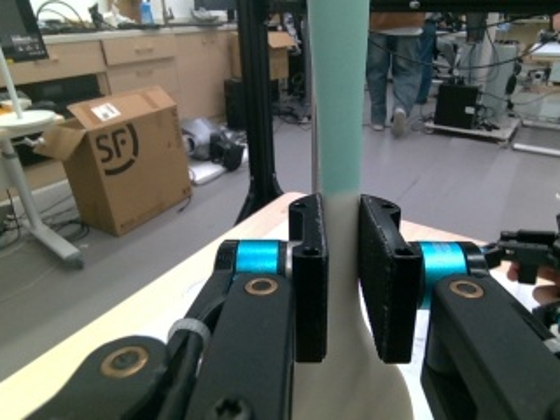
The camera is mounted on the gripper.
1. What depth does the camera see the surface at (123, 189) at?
Approximately 1.86 metres.
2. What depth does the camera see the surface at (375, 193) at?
Approximately 2.24 metres.
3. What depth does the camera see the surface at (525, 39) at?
Approximately 3.43 metres.
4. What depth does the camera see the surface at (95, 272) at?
Approximately 1.67 metres.
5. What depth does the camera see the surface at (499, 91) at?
Approximately 2.94 metres.
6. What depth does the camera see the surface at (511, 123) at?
Approximately 3.14 metres.
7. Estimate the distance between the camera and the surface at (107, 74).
The surface at (107, 74) sits about 2.58 metres away.
